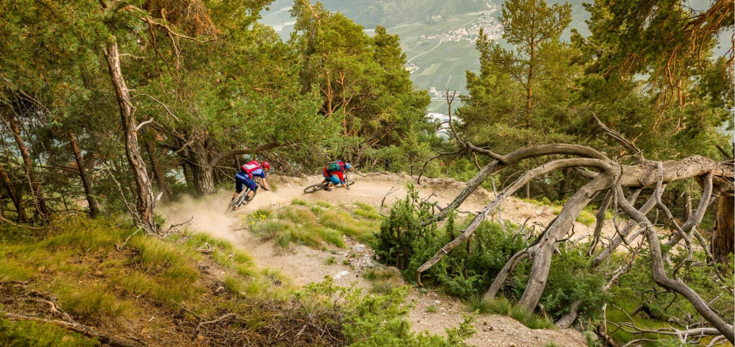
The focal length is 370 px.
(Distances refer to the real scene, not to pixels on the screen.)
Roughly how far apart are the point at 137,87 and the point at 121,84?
16.0ft

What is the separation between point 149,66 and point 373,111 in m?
17.5

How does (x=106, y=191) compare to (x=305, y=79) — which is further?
(x=305, y=79)

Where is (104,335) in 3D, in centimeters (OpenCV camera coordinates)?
(-192, 119, 272)

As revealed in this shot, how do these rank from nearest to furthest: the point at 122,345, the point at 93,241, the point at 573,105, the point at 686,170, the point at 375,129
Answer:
the point at 122,345 → the point at 93,241 → the point at 686,170 → the point at 573,105 → the point at 375,129

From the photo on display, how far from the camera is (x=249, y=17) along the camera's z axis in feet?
44.1

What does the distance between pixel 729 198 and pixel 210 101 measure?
12377 millimetres

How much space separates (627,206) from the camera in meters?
5.34

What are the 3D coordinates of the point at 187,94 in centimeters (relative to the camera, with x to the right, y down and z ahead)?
(-385, -169, 796)

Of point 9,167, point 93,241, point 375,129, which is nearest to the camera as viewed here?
point 93,241

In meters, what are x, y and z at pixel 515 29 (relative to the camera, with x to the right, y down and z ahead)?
(8.12, -7.88, 20.38)

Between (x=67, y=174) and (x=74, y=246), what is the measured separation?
6344 millimetres

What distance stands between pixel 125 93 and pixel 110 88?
2.65 m

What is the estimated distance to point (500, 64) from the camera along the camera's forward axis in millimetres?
22172

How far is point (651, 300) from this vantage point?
5688mm

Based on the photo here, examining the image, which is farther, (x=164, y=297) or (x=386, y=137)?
(x=386, y=137)

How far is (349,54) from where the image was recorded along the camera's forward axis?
24438 millimetres

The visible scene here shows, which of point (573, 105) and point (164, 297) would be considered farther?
point (573, 105)

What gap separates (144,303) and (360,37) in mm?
23226

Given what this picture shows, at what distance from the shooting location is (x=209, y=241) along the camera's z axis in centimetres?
634

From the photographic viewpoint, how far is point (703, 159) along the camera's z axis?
6992 mm

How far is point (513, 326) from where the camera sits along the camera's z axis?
4395 millimetres

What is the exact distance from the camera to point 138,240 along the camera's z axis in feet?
16.3
